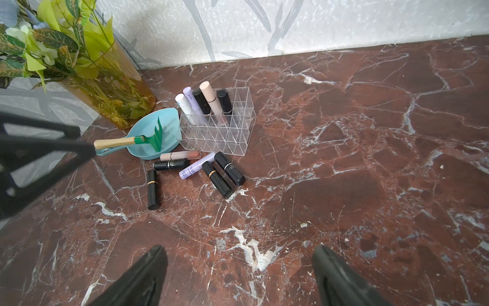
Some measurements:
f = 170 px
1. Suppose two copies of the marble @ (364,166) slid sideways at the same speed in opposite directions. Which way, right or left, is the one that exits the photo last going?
left
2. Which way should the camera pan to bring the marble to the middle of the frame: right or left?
right
